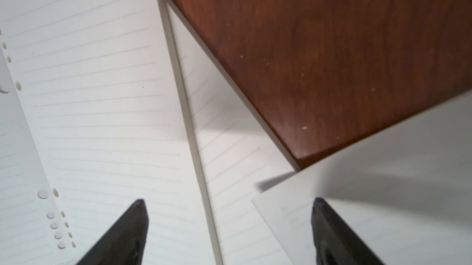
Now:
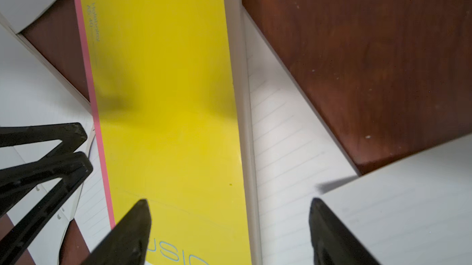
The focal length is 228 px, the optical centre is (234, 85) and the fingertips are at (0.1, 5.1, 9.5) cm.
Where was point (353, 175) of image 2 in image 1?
[290, 171]
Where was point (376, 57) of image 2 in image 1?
[306, 36]
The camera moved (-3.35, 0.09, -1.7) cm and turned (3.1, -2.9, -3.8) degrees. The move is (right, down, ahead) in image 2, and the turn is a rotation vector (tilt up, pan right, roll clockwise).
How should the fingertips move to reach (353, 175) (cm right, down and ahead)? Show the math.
Same point in image 1: (290, 171)
Lens distortion: small
Without the rotation = (290, 171) rotated by (-3.1, 2.9, 3.8) degrees = (297, 191)
Parallax in x = 297 - 353 = -56 px
Pixels from centre = 297 - 234 = 63 px
Depth = (focal length * move right - pixels from centre * move ahead) / parallax = (228 * (-3.35) - 63 * (-1.7)) / (-56) = (-763.8 - (-107.1)) / (-56) = -656.7 / (-56) = 11.7 cm
Right of the camera ~ 6.1 cm
Down from the camera ~ 4.3 cm
From the fingertips = (right, down, depth) - fingertips = (6.1, 4.3, 11.7) - (0.1, 5.1, 9.5) = (6.0, -0.8, 2.2) cm
Between the fingers? no
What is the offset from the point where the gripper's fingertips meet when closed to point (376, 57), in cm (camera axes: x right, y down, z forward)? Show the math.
Same point in image 1: (306, 36)
Lens distortion: small
Without the rotation = (306, 36) rotated by (-3.1, 2.9, 3.8) degrees = (321, 53)
Parallax in x = 321 - 376 = -55 px
Pixels from centre = 321 - 234 = 87 px
Depth = (focal length * move right - pixels from centre * move ahead) / parallax = (228 * (-3.35) - 87 * (-1.7)) / (-55) = (-763.8 - (-147.9)) / (-55) = -615.9 / (-55) = 11.2 cm
Right of the camera = (x - centre x) * depth / focal length = (376 - 234) * 11.2 / 228 = 7.0 cm
Down from the camera = (y - centre y) * depth / focal length = (57 - 85) * 11.2 / 228 = -1.4 cm
From the fingertips = (right, down, depth) - fingertips = (7.0, -1.4, 11.2) - (0.1, 5.1, 9.5) = (6.9, -6.5, 1.7) cm
Between the fingers? no
